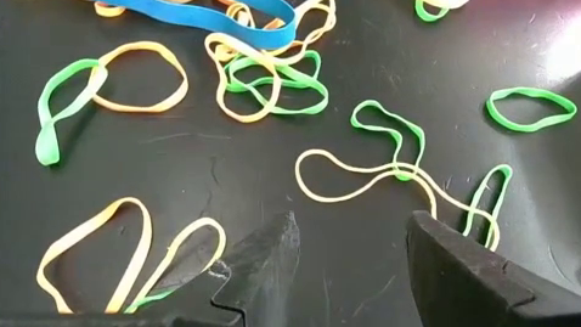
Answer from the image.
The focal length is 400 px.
The spot at pixel x=214, y=296 and the spot at pixel x=491, y=164: distance? I need it in inches. Number only.
10.2
Which one is farther, camera-wise: the spot at pixel x=214, y=296 or the spot at pixel x=411, y=90?
spot at pixel x=411, y=90
In this picture, how far from the camera is the spot at pixel x=480, y=282? I need it in inches. Number only.
2.5
How far from the camera would you say the spot at pixel x=164, y=157 is? I need it in inches. Number only.
9.7
Between the spot at pixel x=164, y=157 and the spot at pixel x=411, y=90, what's the distance? I need it in inches. Number only.
7.1
Measure the spot at pixel x=73, y=67 to the spot at pixel x=446, y=156, straight line. I need it in inches. Number only.
10.0
Camera distance of the spot at pixel x=73, y=67? I need it in inches. Number only.
10.3
